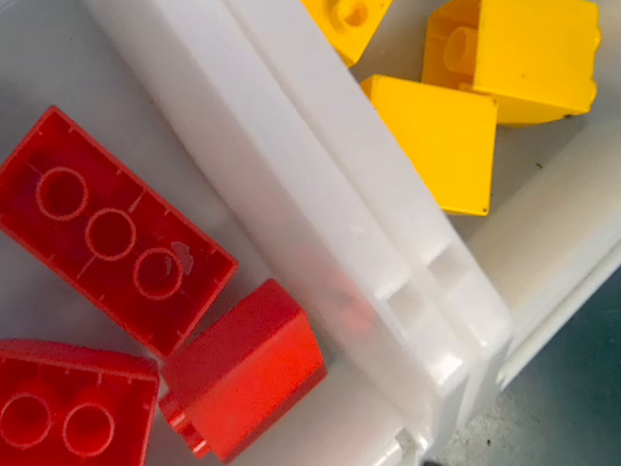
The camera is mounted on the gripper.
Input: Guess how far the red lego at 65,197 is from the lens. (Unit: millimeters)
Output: ~148 mm
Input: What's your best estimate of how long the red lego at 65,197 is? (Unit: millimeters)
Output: ~66 mm
